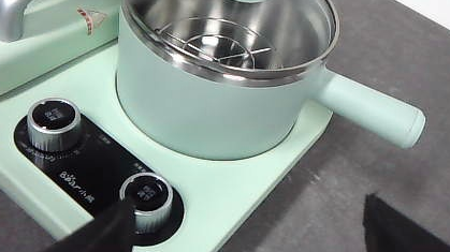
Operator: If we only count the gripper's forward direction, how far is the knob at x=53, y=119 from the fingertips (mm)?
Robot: 192 millimetres.
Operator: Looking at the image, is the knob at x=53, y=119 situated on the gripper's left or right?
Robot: Left.
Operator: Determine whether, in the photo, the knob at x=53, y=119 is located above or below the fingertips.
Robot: Above.
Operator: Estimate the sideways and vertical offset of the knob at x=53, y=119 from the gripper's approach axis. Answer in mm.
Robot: Left: 131 millimetres, then down: 59 millimetres.
